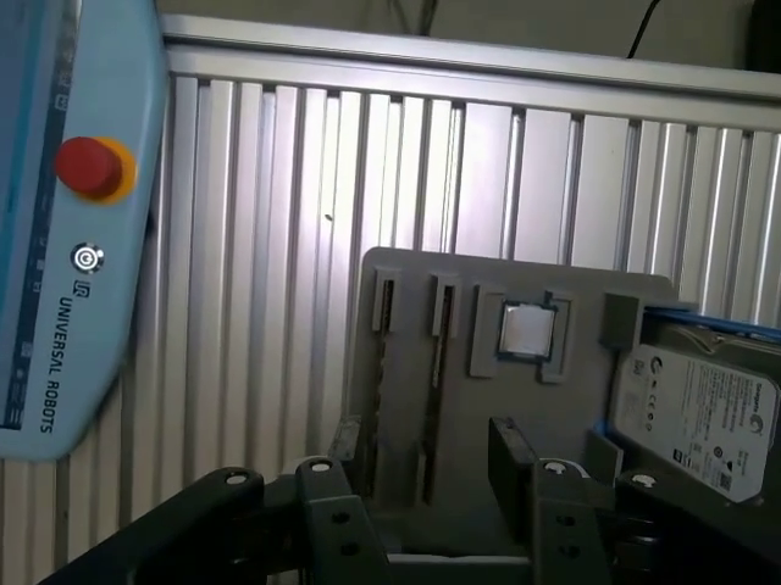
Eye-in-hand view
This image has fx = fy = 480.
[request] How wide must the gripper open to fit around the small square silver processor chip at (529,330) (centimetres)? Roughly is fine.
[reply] 3 cm
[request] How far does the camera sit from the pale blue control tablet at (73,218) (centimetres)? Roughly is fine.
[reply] 27 cm
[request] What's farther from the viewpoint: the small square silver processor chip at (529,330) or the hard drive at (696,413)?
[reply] the small square silver processor chip
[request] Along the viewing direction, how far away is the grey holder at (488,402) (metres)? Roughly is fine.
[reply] 0.32 m
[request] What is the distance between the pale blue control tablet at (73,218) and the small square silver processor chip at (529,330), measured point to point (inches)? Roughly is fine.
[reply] 11 in
